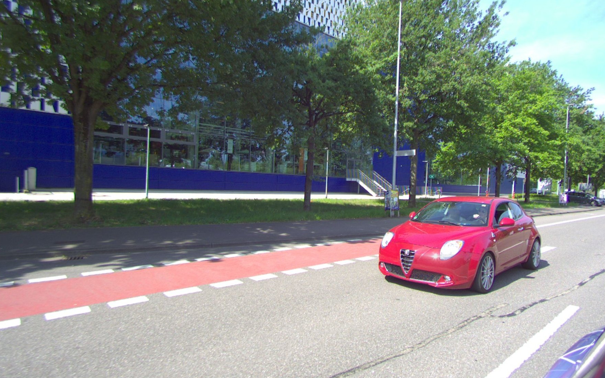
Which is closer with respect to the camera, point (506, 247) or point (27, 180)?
point (506, 247)

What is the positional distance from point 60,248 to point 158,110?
588 centimetres

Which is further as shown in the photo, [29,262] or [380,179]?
[380,179]

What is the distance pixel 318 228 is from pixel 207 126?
99.3ft

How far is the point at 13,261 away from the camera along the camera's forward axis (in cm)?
660

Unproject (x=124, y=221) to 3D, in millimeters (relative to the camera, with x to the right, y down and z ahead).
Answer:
(-6106, 1058, 11580)

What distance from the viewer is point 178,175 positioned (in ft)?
89.5

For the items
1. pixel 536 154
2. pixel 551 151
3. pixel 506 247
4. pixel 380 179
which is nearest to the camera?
pixel 506 247

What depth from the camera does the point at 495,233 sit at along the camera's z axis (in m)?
5.50

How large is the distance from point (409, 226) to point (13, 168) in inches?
968

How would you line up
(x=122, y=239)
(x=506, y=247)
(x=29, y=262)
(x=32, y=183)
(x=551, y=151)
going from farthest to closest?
(x=551, y=151), (x=32, y=183), (x=122, y=239), (x=29, y=262), (x=506, y=247)

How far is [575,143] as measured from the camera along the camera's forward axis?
115ft

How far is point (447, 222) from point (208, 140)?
41.6 m

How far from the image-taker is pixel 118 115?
16265 millimetres

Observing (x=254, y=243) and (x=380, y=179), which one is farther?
(x=380, y=179)

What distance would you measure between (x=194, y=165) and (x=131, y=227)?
717 inches

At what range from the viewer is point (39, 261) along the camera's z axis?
670cm

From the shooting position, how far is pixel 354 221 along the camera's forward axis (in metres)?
14.2

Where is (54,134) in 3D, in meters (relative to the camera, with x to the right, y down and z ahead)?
(-16.15, -3.45, 21.92)

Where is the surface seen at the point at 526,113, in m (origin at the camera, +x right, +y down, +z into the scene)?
(19.91, -6.49, 30.52)

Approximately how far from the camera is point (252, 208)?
55.5 ft

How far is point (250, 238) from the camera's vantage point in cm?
955

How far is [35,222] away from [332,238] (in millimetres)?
9339
